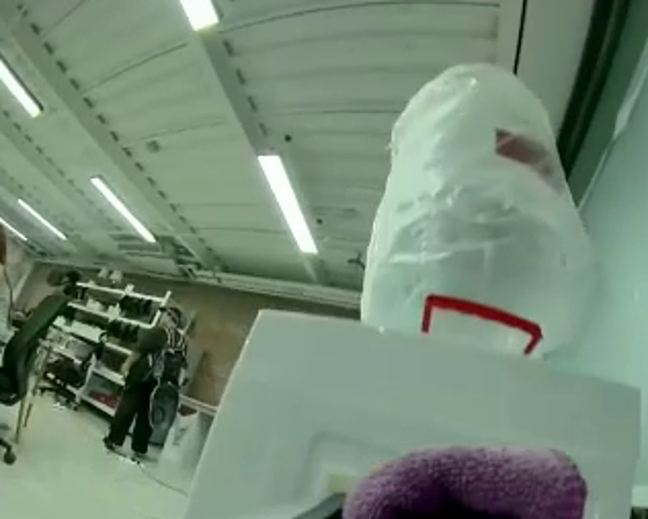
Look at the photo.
Operator: What's the depth to pixel (608, 351)?
a. 0.4 meters
b. 1.2 meters
c. 0.7 meters
d. 0.2 meters
Robot: c
Operator: How far into the scene is pixel (476, 76), counting from the camera?
a. 0.7 meters
b. 0.4 meters
Robot: b
Operator: Depth of pixel (296, 273) from the viewer?
a. 7.2 meters
b. 4.3 meters
Robot: b
Operator: Tell me which of pixel (111, 224) and pixel (540, 128) sits nearer to the lens.
a. pixel (540, 128)
b. pixel (111, 224)
Robot: a
